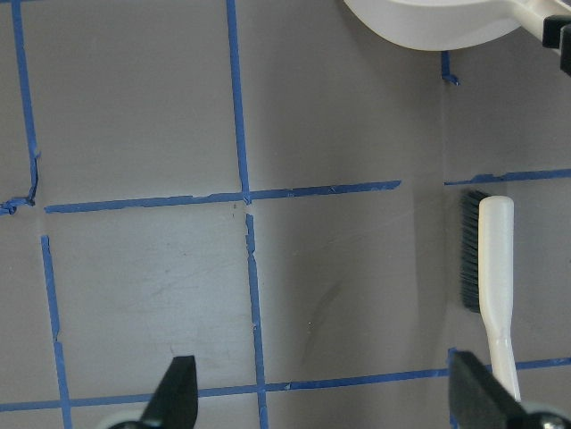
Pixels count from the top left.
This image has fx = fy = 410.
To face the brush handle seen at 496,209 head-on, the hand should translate 213 mm right and 31 mm up.
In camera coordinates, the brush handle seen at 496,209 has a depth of 452 mm.
